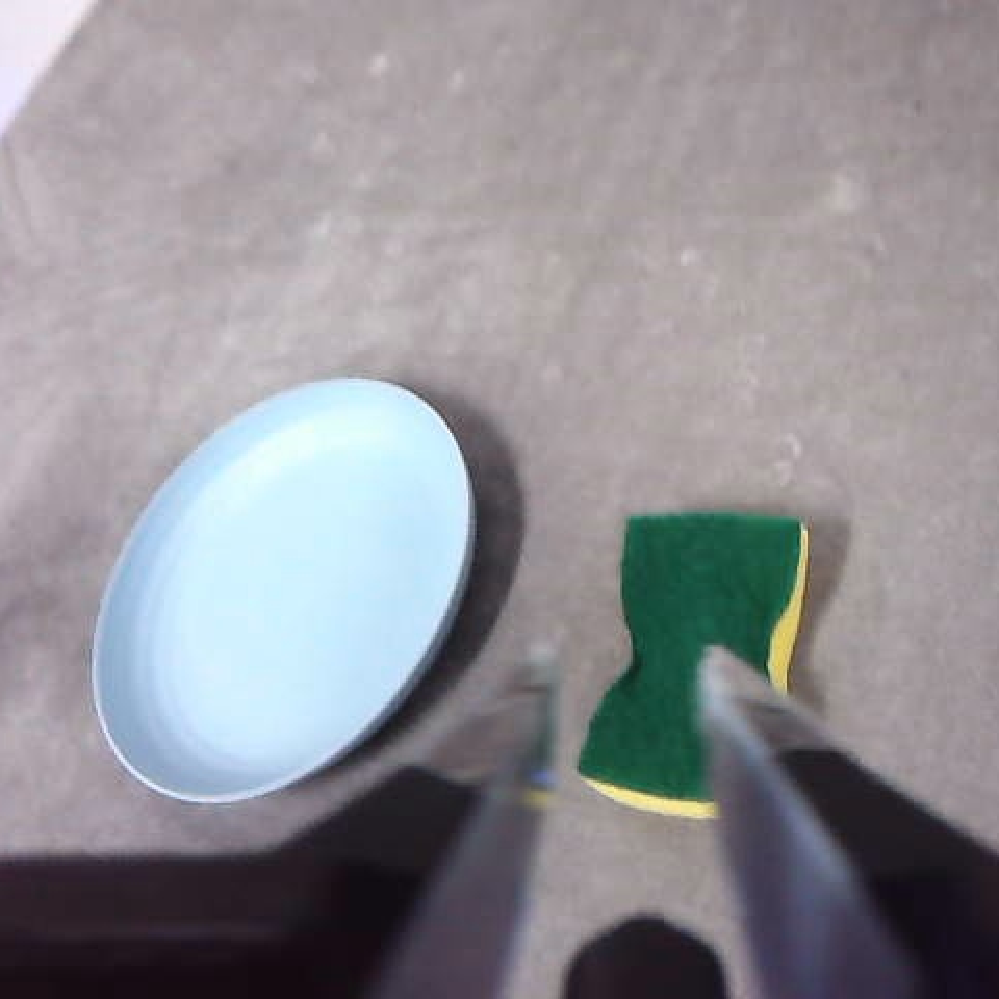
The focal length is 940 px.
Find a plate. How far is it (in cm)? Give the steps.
Location: (288, 581)
Edges: (152, 787), (413, 396)
Apparent span = √((413 - 152)² + (787 - 396)²) = 470 px
Actual span ≈ 20.1 cm
Distance from the camera = focal length · actual span / apparent span = 940 · 20.1 / 470 = 40.2 cm
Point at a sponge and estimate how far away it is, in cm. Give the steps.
Location: (708, 577)
Edges: (664, 813), (726, 513)
Apparent span = √((726 - 664)² + (813 - 513)²) = 306 px
Actual span ≈ 10.4 cm
Distance from the camera = focal length · actual span / apparent span = 940 · 10.4 / 306 = 31.9 cm
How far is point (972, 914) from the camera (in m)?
0.06
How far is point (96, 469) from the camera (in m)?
0.55
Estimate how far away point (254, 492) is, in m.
0.48
